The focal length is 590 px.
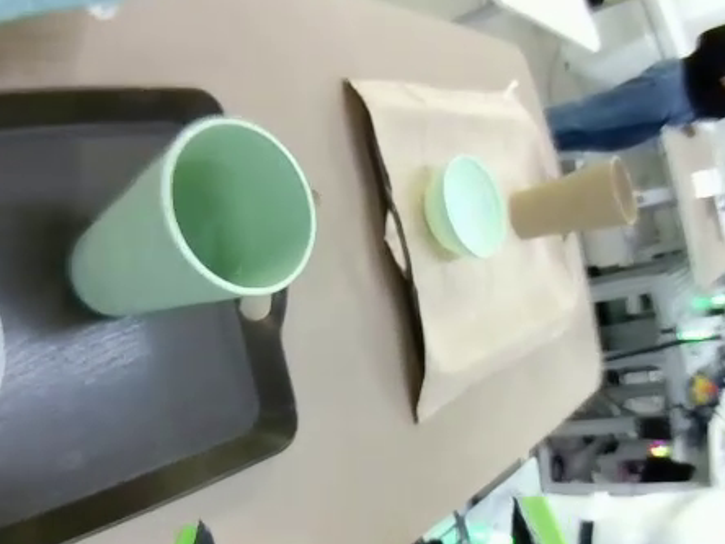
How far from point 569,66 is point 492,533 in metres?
3.593

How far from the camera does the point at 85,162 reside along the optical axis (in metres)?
0.393

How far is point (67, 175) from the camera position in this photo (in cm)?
38.1

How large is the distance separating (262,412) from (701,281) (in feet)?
6.360

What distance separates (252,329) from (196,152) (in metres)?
0.213

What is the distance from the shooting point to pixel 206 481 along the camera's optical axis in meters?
0.401

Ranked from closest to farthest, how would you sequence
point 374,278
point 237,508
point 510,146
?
point 237,508 → point 374,278 → point 510,146

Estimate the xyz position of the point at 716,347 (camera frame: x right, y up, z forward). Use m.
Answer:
(1.532, -0.297, 2.237)

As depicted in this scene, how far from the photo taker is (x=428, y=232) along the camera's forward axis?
0.610 m

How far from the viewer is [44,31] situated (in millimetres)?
384

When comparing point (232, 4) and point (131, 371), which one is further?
point (232, 4)

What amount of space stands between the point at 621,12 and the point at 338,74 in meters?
3.659

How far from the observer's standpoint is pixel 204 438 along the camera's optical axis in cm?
42.6

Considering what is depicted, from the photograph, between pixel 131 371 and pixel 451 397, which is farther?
pixel 451 397

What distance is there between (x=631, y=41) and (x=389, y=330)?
3668 mm

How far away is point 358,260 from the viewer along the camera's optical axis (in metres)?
0.573

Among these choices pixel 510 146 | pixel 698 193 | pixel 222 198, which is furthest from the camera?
pixel 698 193

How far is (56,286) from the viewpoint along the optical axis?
35.8 centimetres

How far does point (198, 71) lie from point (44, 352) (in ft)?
0.885

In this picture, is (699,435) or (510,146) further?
(699,435)

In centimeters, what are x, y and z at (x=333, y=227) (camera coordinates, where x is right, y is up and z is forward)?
(-2.7, 4.2, 55.7)

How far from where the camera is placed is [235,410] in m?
0.450

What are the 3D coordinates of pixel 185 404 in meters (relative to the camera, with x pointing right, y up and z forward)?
(-0.132, -0.098, 0.420)
